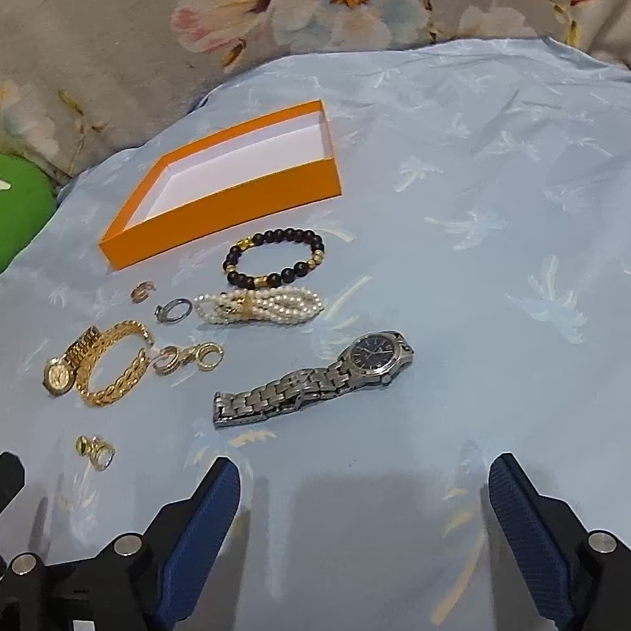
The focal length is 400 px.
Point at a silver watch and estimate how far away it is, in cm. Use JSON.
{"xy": [375, 356], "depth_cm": 16.5}
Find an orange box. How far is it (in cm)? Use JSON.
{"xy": [267, 164], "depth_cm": 35.4}
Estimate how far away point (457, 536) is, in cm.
11.8
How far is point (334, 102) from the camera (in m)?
0.412
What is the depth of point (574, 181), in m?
0.239
